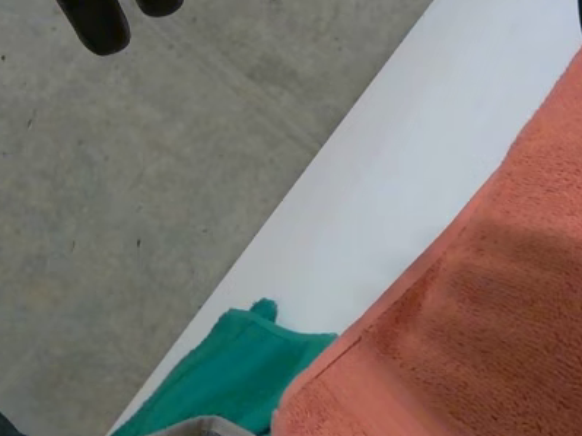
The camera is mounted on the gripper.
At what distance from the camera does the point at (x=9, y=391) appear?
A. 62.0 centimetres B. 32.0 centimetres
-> A. 62.0 centimetres
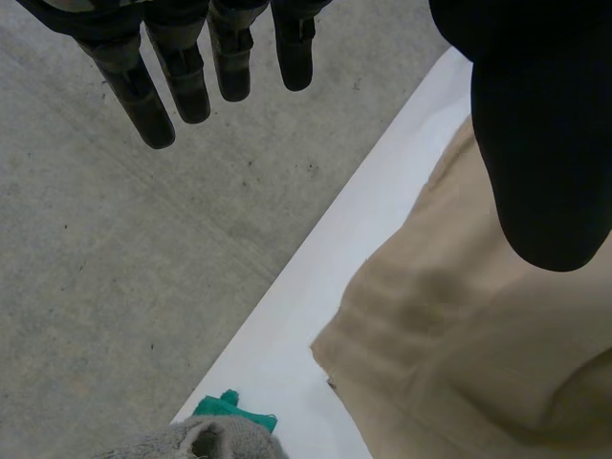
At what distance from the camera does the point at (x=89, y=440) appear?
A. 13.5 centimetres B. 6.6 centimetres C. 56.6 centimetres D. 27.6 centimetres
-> C. 56.6 centimetres
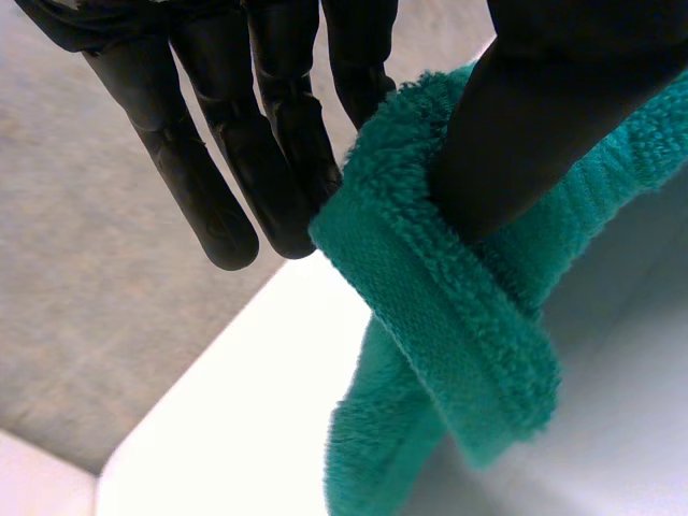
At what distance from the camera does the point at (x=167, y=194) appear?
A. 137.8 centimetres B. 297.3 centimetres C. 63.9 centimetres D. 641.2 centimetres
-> C. 63.9 centimetres
